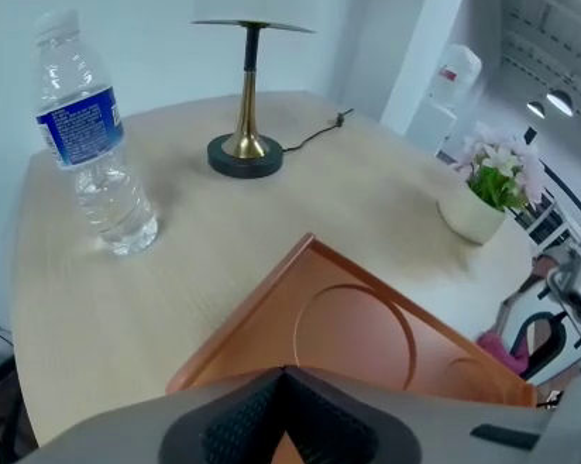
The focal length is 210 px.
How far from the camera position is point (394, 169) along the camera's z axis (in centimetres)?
46.8

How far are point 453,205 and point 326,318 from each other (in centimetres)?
34.4

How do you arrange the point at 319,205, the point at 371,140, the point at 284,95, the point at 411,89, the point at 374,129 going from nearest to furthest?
1. the point at 319,205
2. the point at 371,140
3. the point at 374,129
4. the point at 284,95
5. the point at 411,89

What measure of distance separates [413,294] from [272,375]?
22.1 centimetres

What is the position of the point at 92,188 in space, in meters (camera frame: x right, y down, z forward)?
(-0.164, -0.042, 0.138)

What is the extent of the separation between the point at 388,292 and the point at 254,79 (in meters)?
0.335

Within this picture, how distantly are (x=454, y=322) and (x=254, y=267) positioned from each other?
0.262 m

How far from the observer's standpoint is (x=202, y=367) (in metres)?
0.144

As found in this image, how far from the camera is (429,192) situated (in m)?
0.436

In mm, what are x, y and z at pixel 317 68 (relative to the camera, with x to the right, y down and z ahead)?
(125, -726, 839)

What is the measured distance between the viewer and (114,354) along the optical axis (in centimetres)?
13.1

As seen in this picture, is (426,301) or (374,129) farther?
(374,129)

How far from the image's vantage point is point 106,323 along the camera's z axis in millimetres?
147

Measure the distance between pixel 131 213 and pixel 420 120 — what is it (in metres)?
1.820

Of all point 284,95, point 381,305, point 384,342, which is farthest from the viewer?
point 284,95

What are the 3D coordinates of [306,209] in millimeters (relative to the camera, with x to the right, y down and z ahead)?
(23, -33, 306)

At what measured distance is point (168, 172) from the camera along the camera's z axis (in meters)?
0.315

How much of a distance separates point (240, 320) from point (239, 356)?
32mm

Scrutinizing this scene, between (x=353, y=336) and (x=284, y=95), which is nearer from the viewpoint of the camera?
(x=353, y=336)

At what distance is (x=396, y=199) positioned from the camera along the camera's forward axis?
379 millimetres

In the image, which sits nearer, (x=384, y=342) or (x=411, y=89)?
(x=384, y=342)

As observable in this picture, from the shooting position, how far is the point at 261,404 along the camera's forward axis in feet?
0.238

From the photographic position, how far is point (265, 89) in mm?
751
